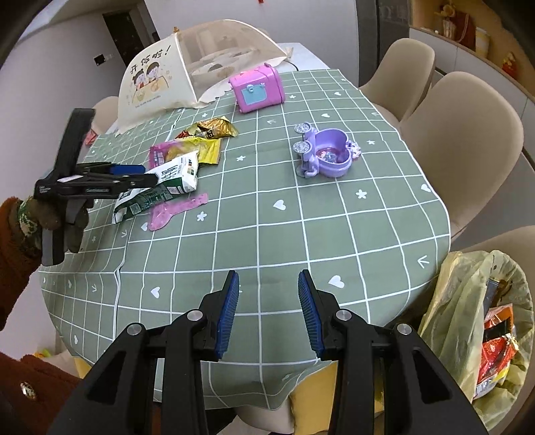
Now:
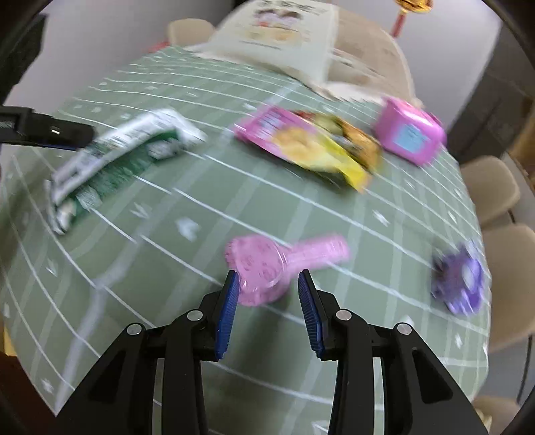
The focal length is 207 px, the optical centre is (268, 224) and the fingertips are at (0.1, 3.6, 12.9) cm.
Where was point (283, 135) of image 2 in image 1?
[167, 158]
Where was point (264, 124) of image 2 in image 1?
[157, 160]
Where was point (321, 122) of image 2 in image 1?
[191, 131]
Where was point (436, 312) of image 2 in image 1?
[312, 185]
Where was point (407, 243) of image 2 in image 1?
[266, 159]
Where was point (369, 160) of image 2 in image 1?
[224, 132]
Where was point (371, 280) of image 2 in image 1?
[238, 194]
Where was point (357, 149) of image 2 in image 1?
[212, 132]
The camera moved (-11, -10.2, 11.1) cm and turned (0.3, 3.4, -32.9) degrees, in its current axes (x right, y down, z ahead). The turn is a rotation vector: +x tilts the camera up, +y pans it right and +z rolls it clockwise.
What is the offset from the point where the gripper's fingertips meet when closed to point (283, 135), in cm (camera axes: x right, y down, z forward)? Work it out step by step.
Match in image 1: (167, 158)
Lens distortion: too large to triangulate
Depth ≈ 19.6 cm
Right of the camera ≈ 1.5 cm
Down from the camera ≈ -9.1 cm
From the fingertips = (right, down, depth) - fingertips = (1.5, -9.1, 19.6) - (0.1, 3.6, 12.9) = (1.4, -12.7, 6.7) cm
Is that point where the fingertips would close? no
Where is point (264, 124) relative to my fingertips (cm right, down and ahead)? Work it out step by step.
Match in image 1: (157, 160)
Lens distortion: too large to triangulate
Depth ≈ 19.7 cm
Right of the camera ≈ -0.4 cm
Down from the camera ≈ -10.4 cm
From the fingertips = (right, down, depth) - fingertips = (-0.4, -10.4, 19.7) - (0.1, 3.6, 12.9) = (-0.5, -14.0, 6.8) cm
Is that point where the fingertips would close? no
